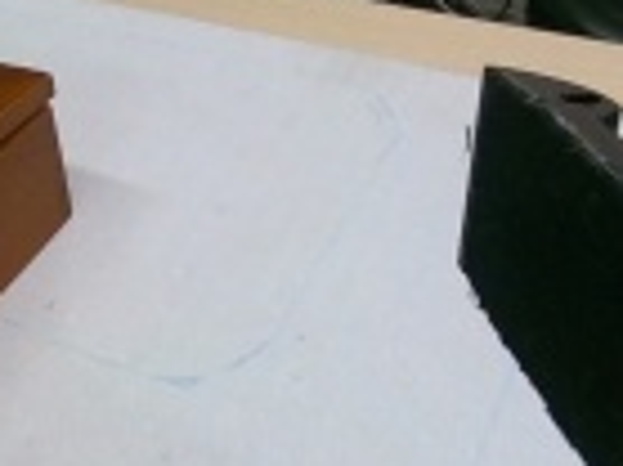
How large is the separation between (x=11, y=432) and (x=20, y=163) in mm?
92

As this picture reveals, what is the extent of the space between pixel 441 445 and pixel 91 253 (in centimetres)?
14.1

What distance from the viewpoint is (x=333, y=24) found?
49.7 cm

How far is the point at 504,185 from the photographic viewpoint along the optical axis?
0.108m

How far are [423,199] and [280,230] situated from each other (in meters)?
0.055

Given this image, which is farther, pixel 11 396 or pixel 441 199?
pixel 441 199

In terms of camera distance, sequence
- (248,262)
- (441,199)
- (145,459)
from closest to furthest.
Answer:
1. (145,459)
2. (248,262)
3. (441,199)

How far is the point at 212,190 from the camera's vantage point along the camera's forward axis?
0.378 metres

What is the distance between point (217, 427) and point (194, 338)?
0.123 feet

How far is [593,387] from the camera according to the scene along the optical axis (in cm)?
9.2

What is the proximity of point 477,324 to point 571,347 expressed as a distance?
0.234 metres

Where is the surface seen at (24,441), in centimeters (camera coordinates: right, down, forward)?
(-8.7, 6.3, 28.7)

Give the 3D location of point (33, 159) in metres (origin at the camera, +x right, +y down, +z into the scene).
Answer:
(-0.097, -0.026, 0.330)

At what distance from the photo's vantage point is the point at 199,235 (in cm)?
35.8

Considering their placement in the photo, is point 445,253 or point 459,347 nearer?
point 459,347

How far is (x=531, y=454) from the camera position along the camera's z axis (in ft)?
0.954

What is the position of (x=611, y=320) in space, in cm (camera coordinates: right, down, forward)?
(2.5, 0.7, 8.9)

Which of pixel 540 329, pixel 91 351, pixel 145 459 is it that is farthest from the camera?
pixel 91 351

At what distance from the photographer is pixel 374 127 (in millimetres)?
408

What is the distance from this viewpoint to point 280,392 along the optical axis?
0.305m

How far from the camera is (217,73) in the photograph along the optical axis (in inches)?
17.32

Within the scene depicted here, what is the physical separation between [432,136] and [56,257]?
6.25 inches

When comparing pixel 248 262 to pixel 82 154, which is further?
pixel 82 154
